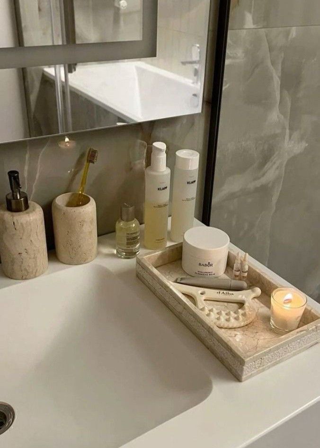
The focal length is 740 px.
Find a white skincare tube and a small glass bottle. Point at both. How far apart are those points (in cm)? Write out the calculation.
White skincare tube: pixel (184, 192), depth ≈ 122.1 cm
Small glass bottle: pixel (127, 233), depth ≈ 119.6 cm
Offset in the image plane ≈ 11.4 cm
Depth offset = 122.1 − 119.6 = 2.5 cm
Total distance = √(offset in the image plane² + depth offset²) = √(11.4² + 2.5²) = 11.7 cm
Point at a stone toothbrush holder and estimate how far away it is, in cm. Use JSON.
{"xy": [75, 228], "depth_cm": 114.8}
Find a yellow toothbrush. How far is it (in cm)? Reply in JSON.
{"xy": [81, 191], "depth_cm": 117.3}
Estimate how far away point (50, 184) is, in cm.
117.4
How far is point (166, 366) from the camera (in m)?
1.049
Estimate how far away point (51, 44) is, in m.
1.064
